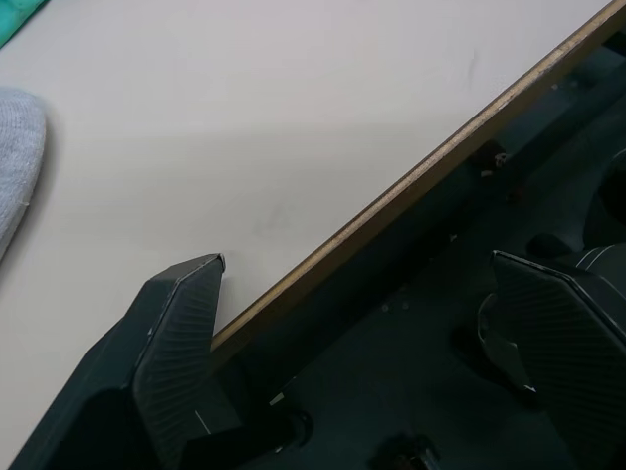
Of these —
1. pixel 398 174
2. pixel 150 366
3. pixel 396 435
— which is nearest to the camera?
pixel 150 366

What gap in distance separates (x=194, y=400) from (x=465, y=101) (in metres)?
0.103

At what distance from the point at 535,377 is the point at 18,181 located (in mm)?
162

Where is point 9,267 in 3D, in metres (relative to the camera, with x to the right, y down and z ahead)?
(-0.102, 0.011, 0.131)

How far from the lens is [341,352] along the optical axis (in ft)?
2.605

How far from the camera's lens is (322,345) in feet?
2.594

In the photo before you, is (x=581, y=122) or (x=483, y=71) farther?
(x=581, y=122)

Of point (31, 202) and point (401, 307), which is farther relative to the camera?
point (401, 307)

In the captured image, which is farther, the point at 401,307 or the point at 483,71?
the point at 401,307

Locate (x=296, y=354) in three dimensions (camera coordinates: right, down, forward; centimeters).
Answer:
(-3.3, 23.6, 77.3)

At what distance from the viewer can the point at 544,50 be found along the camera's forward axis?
0.111 m

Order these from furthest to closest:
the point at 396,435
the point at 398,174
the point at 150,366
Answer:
the point at 396,435, the point at 398,174, the point at 150,366

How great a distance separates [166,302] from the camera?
6.8 cm

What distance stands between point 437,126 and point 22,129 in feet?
0.467

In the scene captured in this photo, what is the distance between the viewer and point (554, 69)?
10.9cm

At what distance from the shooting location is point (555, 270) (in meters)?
0.076

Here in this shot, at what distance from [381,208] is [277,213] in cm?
2.9

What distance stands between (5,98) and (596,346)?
19.8 cm

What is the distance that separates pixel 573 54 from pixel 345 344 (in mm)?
739

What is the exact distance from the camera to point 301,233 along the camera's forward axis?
108 millimetres

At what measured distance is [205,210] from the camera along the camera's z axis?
4.66 inches

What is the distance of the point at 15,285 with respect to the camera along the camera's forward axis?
0.127m

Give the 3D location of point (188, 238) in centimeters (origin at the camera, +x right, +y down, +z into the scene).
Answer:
(-3.7, 0.1, 11.7)
